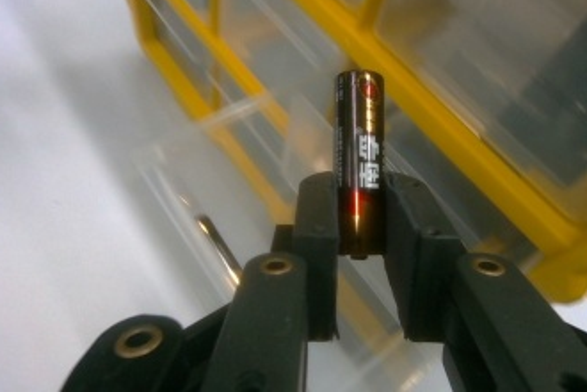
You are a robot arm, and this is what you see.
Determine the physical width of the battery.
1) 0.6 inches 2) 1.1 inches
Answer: 1
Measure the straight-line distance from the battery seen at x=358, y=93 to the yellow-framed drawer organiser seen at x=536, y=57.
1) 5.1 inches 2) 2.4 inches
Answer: 2
